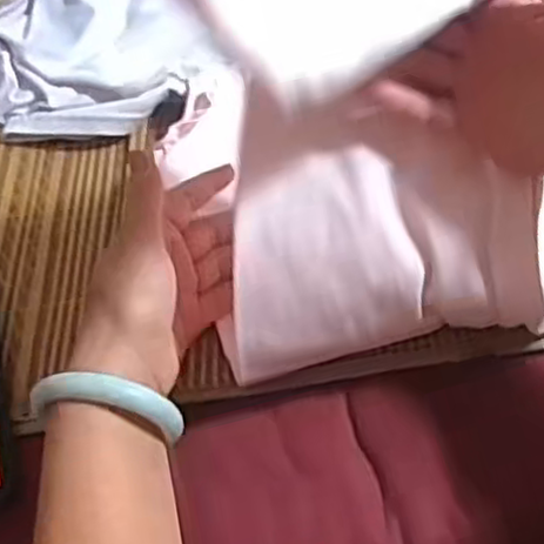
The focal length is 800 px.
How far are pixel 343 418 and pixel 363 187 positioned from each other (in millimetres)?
143

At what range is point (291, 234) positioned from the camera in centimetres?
43.4

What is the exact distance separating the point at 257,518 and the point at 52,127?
13.17 inches

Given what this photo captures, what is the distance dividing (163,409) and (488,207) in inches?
7.80

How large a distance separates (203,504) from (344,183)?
7.64 inches

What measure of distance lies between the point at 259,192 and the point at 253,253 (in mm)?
33

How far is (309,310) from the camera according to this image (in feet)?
1.449

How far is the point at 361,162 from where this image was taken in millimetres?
432

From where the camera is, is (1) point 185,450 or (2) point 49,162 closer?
(1) point 185,450

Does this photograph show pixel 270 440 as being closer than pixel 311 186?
No

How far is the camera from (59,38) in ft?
2.223

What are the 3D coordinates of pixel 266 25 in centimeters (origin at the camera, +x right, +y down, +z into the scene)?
(-0.2, -11.1, 35.5)

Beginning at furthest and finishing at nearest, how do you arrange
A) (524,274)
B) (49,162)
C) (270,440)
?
(49,162) > (270,440) > (524,274)

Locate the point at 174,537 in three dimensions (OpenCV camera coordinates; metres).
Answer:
(-0.044, 0.126, 0.411)

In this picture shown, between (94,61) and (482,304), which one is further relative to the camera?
(94,61)

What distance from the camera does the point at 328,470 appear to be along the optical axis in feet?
1.531

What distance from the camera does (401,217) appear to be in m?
0.437

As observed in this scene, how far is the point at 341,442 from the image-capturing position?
0.475 m

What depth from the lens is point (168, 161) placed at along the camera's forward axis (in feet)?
1.882

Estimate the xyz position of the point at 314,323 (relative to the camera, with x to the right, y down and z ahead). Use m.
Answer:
(0.024, 0.028, 0.444)

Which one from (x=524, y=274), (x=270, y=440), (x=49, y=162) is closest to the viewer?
(x=524, y=274)

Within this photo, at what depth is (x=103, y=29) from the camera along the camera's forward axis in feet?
2.206

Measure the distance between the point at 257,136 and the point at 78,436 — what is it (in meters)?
0.173
